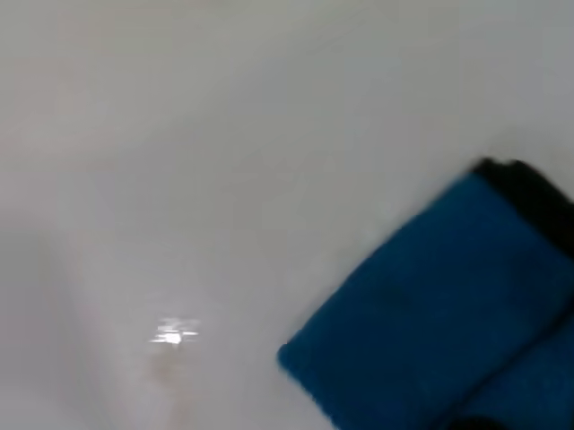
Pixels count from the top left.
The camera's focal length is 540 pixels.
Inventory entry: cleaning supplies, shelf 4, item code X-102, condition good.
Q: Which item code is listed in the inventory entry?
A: The item code listed is X-102.
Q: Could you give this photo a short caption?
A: Folded fabric on a pale, shiny surface
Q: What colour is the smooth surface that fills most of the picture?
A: It is a pale grey or off-white.
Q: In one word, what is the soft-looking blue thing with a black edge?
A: Cloth
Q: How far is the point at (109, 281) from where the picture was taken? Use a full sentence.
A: The camera depth at the point at (109, 281) is 196 millimeters.
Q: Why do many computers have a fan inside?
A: The fan moves air to carry heat away from parts such as the processor.
